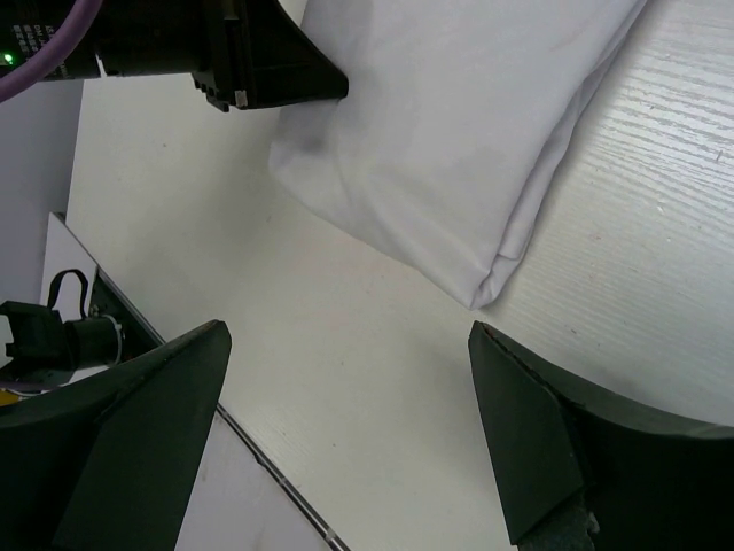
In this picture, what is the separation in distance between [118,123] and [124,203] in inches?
4.12

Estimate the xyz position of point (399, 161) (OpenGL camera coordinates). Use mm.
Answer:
(22, 82, -305)

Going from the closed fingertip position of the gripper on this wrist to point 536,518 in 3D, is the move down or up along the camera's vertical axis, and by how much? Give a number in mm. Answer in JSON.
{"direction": "down", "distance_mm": 33}

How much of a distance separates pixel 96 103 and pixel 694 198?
0.698 meters

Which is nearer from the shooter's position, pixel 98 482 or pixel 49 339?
pixel 98 482

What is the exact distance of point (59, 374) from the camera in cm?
49.6

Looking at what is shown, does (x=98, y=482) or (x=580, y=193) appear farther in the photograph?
(x=580, y=193)

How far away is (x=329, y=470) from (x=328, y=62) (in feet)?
1.027

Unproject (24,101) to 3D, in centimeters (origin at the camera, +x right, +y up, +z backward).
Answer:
(-48.8, 25.7, -63.2)

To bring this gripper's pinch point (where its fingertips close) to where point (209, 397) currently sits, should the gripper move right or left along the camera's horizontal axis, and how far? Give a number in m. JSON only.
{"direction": "left", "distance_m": 0.041}

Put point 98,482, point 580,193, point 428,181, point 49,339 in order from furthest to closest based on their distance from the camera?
point 49,339, point 428,181, point 580,193, point 98,482

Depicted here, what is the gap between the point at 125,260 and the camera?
0.579 meters

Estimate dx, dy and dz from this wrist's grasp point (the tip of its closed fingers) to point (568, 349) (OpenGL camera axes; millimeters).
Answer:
(118, -21, -99)

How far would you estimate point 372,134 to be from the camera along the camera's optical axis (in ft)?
1.049

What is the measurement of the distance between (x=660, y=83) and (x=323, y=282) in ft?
0.817

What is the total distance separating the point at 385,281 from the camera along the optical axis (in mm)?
324

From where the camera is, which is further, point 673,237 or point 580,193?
point 580,193

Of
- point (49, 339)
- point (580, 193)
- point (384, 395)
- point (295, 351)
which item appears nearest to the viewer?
point (580, 193)

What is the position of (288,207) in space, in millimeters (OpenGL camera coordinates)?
(-67, 64, -383)

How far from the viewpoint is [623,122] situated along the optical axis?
0.226 m

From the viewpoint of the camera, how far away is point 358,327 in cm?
34.2

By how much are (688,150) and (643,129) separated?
0.075ft

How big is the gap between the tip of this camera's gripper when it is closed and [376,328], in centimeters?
18.3

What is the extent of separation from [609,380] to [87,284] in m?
0.666

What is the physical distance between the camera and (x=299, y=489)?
1.290 feet

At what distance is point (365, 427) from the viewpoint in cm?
34.3

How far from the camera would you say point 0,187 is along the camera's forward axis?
66.4cm
